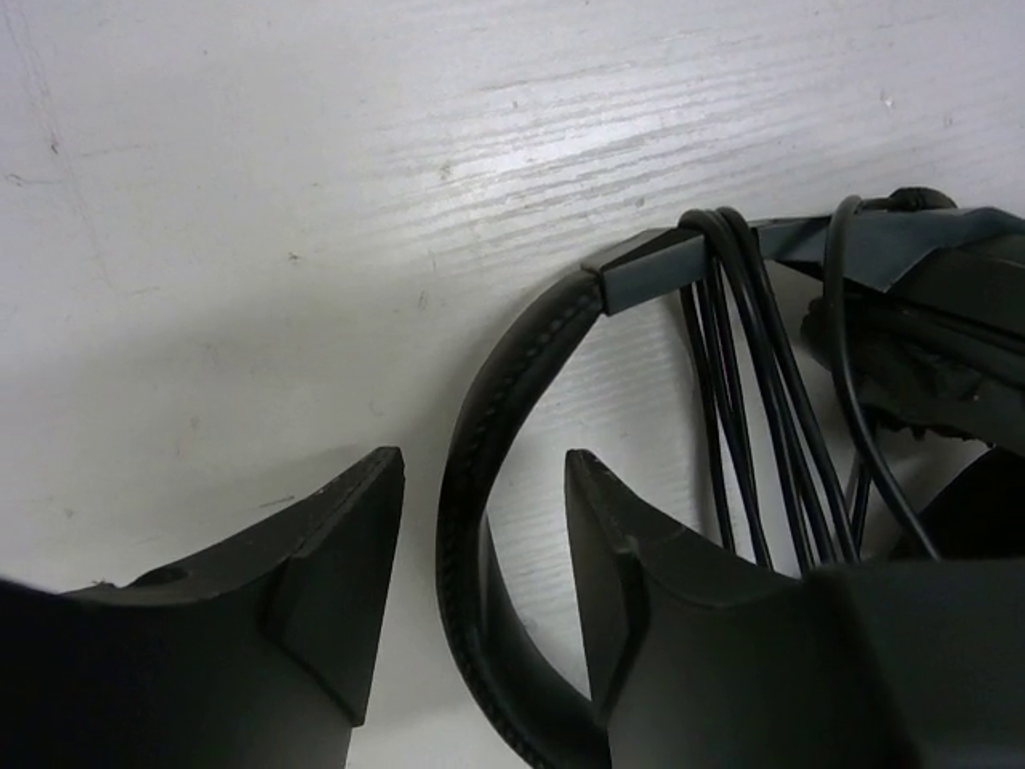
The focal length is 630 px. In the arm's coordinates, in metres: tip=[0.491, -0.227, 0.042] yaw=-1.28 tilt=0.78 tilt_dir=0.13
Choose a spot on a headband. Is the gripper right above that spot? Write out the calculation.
Headband: pixel (521, 353)
Going straight down, the gripper lands at: (491, 461)
Error right in the image ≈ 0.006 m
Error up in the image ≈ 0.025 m
Image right, in the arm's axes = (cos(yaw), sin(yaw)) = (cos(-1.28), sin(-1.28)) = (0.287, -0.958)
Image up, in the arm's axes = (-sin(yaw), cos(yaw)) = (0.958, 0.287)
Move = error right × image right + error up × image up = 0.006 × (0.287, -0.958) + 0.025 × (0.958, 0.287) = (0.026, 0.001) m
New position = tip + move = (0.491, -0.227) + (0.026, 0.001) = (0.517, -0.226) m
Distance to move = √(0.026² + 0.001²) = 0.026 m
Lined up (within 0.02 m)? 0.026 ≥ 0.02, so no
